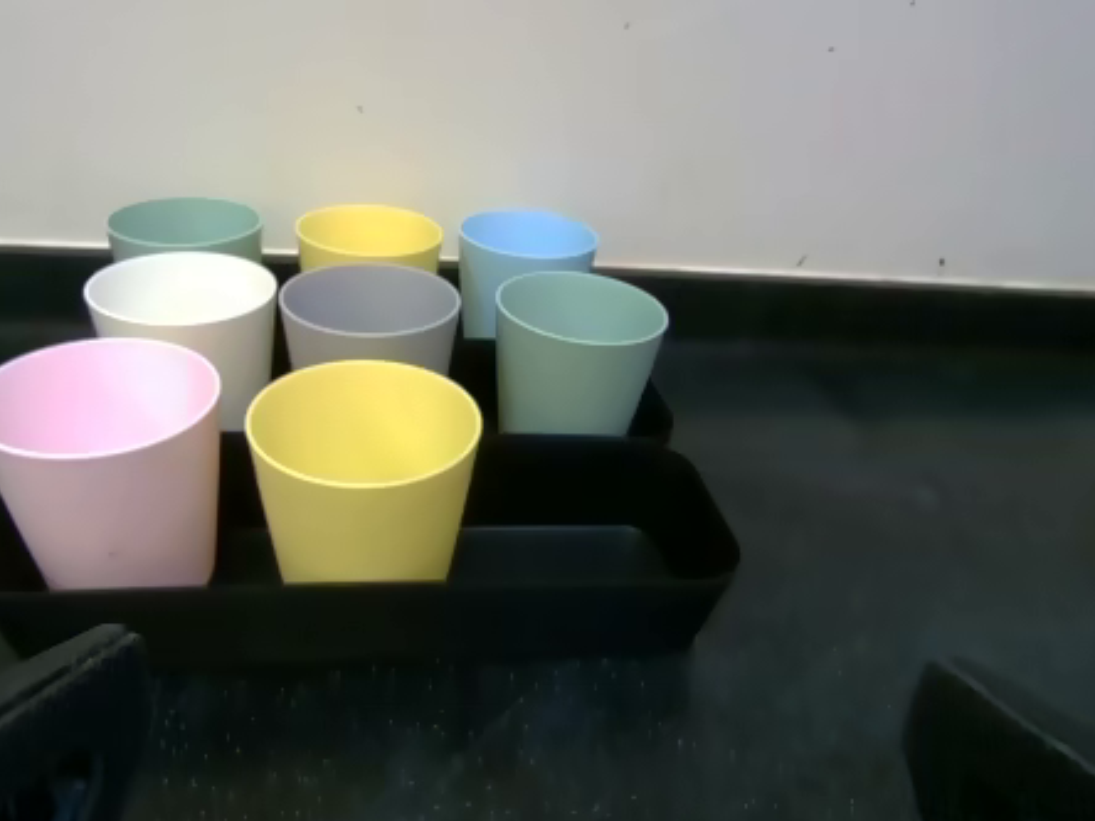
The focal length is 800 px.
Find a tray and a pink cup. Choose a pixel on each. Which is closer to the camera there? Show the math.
Tray: at (553, 588), depth ≈ 27.4 cm
Pink cup: at (99, 462), depth ≈ 23.3 cm
Compare the depths: 23.3 < 27.4
Closer to the camera: pink cup
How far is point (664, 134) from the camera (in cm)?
47.3
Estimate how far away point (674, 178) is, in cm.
48.7
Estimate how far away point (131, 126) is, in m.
0.460
